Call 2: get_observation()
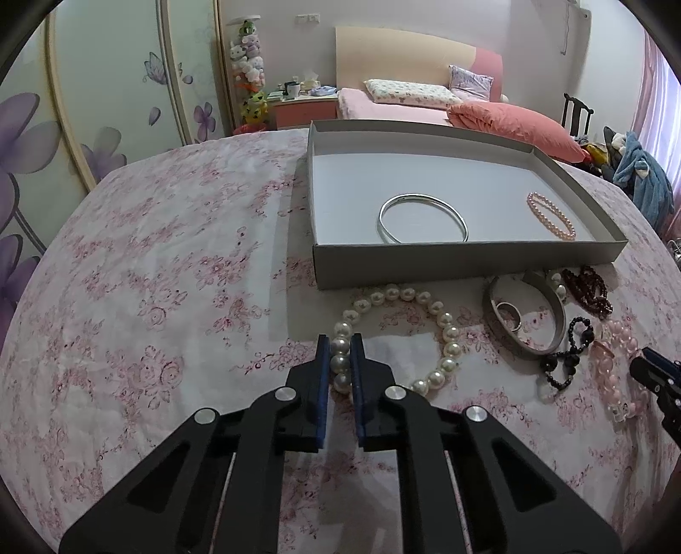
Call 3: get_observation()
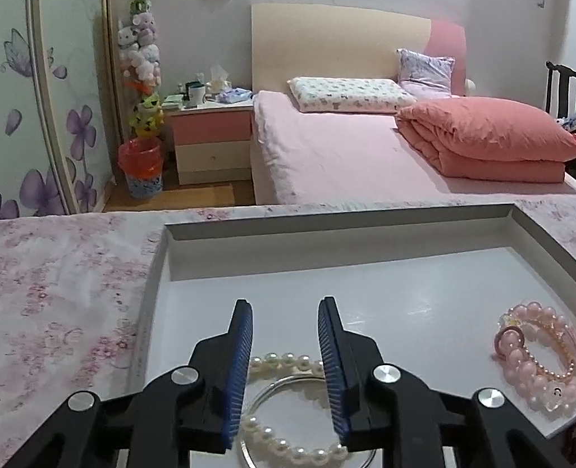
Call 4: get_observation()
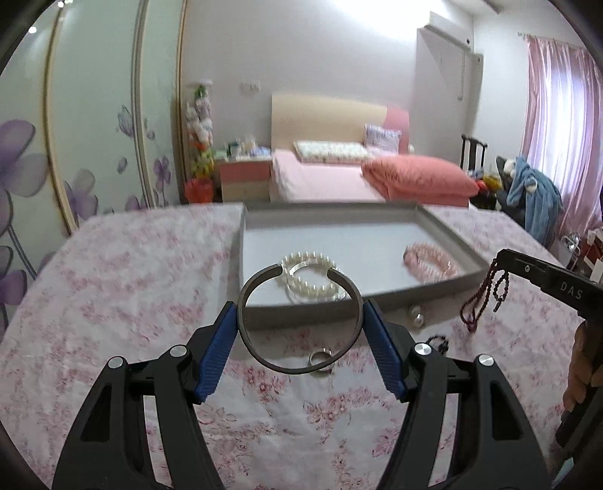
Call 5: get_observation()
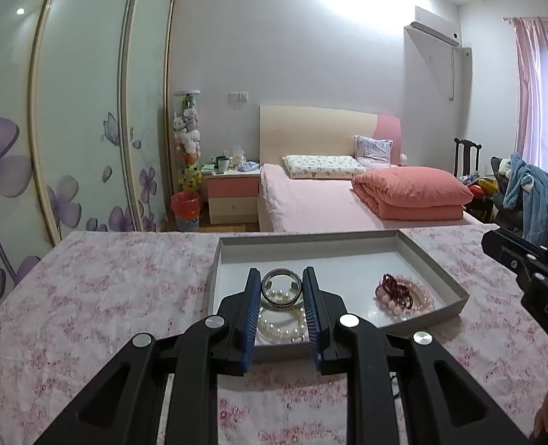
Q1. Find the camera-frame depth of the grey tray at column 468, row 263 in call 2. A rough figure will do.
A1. About 143 mm.

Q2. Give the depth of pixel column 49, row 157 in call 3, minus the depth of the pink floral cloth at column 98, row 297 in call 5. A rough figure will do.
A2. 913 mm.

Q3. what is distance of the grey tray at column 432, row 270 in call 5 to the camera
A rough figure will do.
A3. About 316 mm.

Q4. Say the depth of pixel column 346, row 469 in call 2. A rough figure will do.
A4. About 91 mm.

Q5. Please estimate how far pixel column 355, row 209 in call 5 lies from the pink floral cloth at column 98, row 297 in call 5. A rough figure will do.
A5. About 1348 mm.

